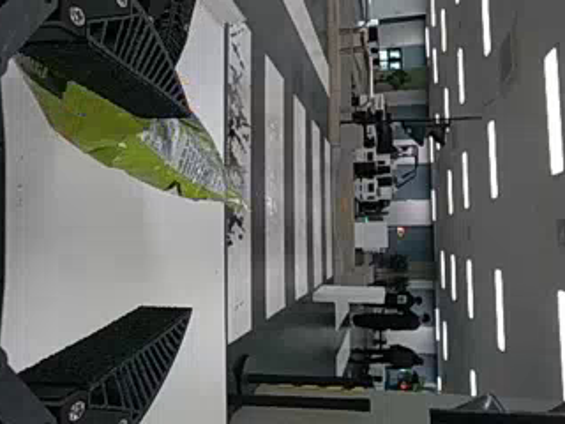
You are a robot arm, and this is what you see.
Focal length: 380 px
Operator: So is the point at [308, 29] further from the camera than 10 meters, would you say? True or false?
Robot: False
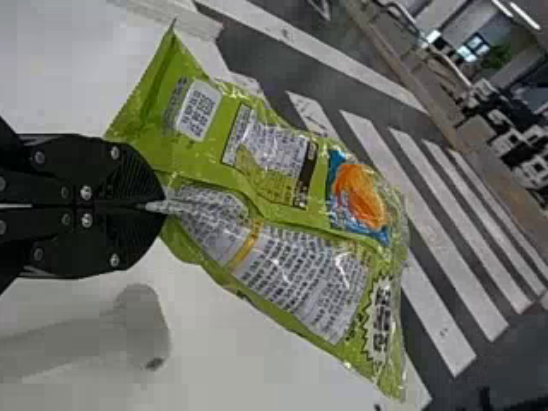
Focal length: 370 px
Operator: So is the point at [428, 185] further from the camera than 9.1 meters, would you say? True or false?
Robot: False
